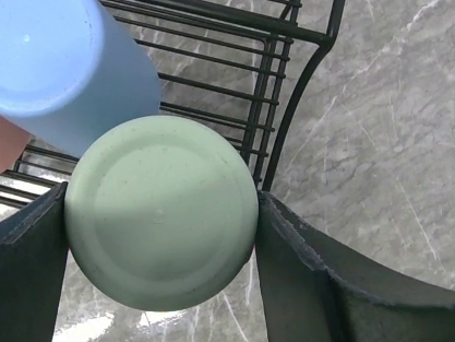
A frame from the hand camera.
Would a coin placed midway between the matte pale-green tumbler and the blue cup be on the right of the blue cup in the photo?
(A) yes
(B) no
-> (A) yes
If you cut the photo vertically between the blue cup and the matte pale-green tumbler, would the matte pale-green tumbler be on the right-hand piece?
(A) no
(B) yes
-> (B) yes
